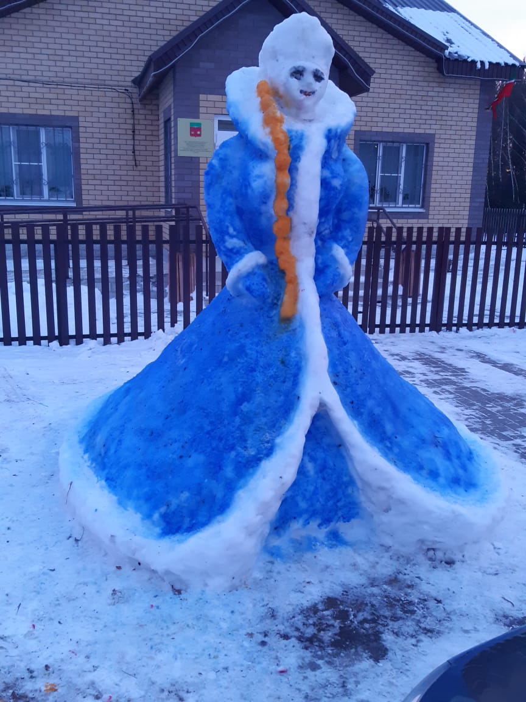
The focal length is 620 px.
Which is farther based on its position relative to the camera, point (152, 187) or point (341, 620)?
point (152, 187)

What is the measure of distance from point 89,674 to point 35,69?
39.1ft

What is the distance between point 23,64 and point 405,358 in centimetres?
941

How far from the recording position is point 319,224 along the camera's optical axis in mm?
2904

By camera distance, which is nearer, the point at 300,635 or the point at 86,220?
the point at 300,635

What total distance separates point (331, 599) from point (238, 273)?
4.86 feet

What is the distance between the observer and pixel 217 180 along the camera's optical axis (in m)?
2.85

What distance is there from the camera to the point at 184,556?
8.38ft

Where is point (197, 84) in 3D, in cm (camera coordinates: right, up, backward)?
(-115, 469, -1084)

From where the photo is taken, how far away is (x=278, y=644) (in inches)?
93.7

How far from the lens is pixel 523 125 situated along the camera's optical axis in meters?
29.6

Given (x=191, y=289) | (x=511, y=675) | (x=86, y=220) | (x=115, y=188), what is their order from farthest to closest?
(x=115, y=188) > (x=191, y=289) > (x=86, y=220) > (x=511, y=675)

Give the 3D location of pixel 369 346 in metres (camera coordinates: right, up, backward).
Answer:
(0.54, 0.02, -3.13)

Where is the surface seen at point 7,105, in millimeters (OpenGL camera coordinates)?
(-4845, 4649, -11648)

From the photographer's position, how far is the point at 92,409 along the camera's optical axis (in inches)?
158

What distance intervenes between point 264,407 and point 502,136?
30999 millimetres

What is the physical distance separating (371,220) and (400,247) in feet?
16.1

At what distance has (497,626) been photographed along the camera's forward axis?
8.23 ft

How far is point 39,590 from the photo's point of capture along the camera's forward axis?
2.65 m

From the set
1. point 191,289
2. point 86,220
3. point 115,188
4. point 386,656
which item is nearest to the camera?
point 386,656

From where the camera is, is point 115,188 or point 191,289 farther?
point 115,188

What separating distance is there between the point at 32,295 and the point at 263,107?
15.7 ft

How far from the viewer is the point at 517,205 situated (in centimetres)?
2700
